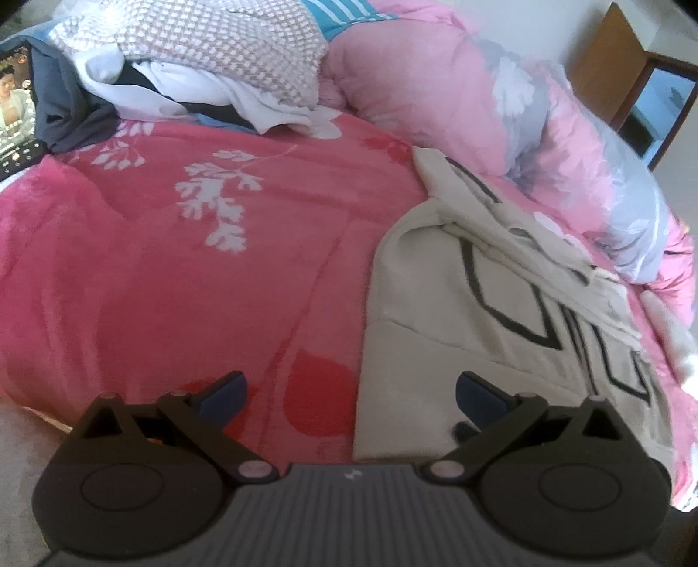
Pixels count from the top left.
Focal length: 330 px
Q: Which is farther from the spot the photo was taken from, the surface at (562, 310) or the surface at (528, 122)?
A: Measured from the camera, the farther of the surface at (562, 310) and the surface at (528, 122) is the surface at (528, 122).
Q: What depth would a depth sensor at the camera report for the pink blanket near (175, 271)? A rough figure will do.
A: Looking through the camera, the pink blanket near (175, 271) is about 180mm away.
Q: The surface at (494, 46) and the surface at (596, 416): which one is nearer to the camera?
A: Between the surface at (494, 46) and the surface at (596, 416), the lens is nearest to the surface at (596, 416).
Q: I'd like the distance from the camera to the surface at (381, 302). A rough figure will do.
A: The depth of the surface at (381, 302) is 223mm.
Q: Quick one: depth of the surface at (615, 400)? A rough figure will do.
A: In camera coordinates, the surface at (615, 400) has a depth of 257mm.
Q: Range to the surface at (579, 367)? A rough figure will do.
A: In this image, the depth of the surface at (579, 367) is roughly 272mm.
